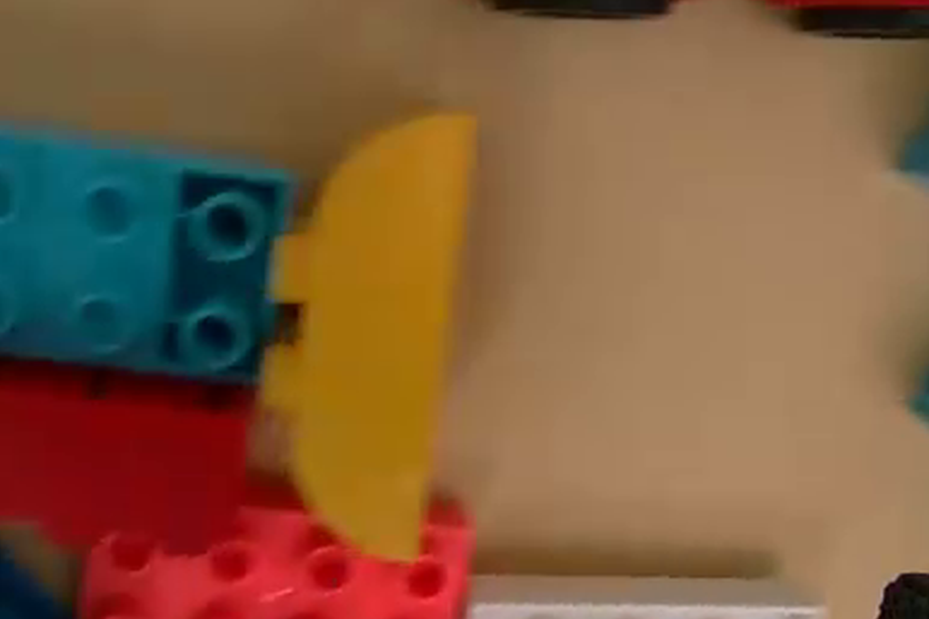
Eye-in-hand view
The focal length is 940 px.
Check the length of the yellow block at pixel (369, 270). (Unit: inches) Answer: about 2.3 inches
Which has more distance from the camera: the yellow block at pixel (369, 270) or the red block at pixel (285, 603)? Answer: the red block
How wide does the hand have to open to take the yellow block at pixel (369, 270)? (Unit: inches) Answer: about 0.8 inches
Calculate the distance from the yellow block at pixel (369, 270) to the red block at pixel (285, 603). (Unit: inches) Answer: about 2.6 inches
